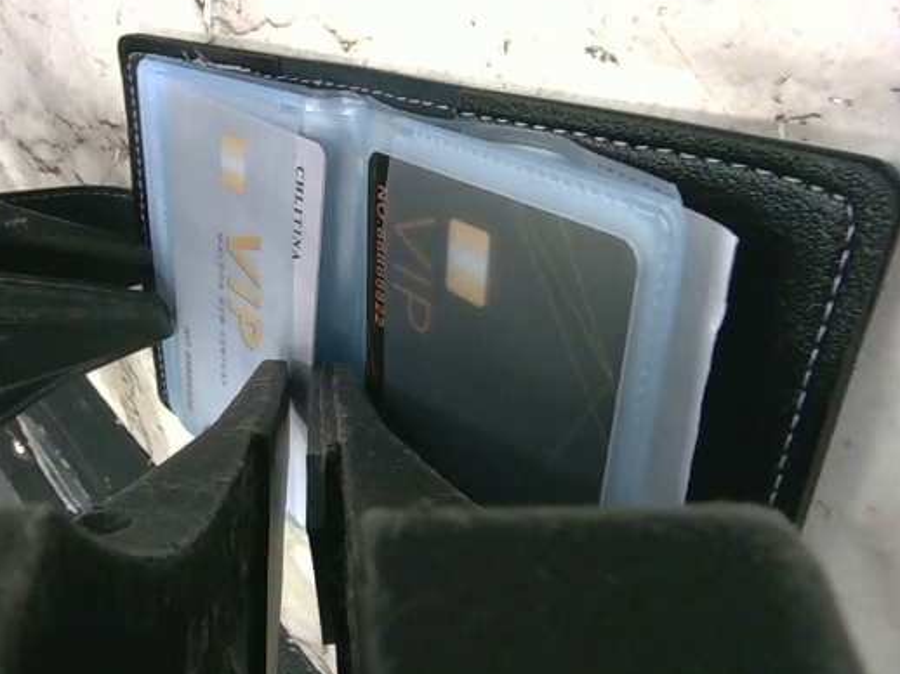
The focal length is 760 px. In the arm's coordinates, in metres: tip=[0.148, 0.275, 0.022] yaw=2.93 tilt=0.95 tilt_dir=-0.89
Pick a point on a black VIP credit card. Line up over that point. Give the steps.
Black VIP credit card: pixel (499, 282)
Going straight down, the gripper lands at: (346, 358)
Gap right in the image ~ 0.043 m
Gap up in the image ~ 0.031 m
Image right, in the arm's axes = (cos(yaw), sin(yaw)) = (cos(2.93), sin(2.93)) = (-0.978, 0.210)
Image up, in the arm's axes = (-sin(yaw), cos(yaw)) = (-0.210, -0.978)
Move = gap right * image right + gap up * image up = 0.043 * (-0.978, 0.210) + 0.031 * (-0.210, -0.978) = (-0.049, -0.021) m
Goal = tip + move = (0.148, 0.275) + (-0.049, -0.021) = (0.099, 0.254) m
Distance to move = sqrt((-0.049)**2 + (-0.021)**2) = 0.053 m
Lined up to begin with (within 0.02 m)? 0.053 >= 0.02, so no
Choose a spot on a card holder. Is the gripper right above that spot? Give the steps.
Card holder: pixel (807, 200)
Going straight down, the gripper lands at: (346, 358)
Gap right in the image ~ 0.079 m
Gap up in the image ~ 0.048 m
Image right, in the arm's axes = (cos(yaw), sin(yaw)) = (cos(2.93), sin(2.93)) = (-0.978, 0.210)
Image up, in the arm's axes = (-sin(yaw), cos(yaw)) = (-0.210, -0.978)
Move = gap right * image right + gap up * image up = 0.079 * (-0.978, 0.210) + 0.048 * (-0.210, -0.978) = (-0.087, -0.030) m
Goal = tip + move = (0.148, 0.275) + (-0.087, -0.030) = (0.061, 0.245) m
Distance to move = sqrt((-0.087)**2 + (-0.030)**2) = 0.092 m
Lined up (within 0.02 m)? 0.092 >= 0.02, so no
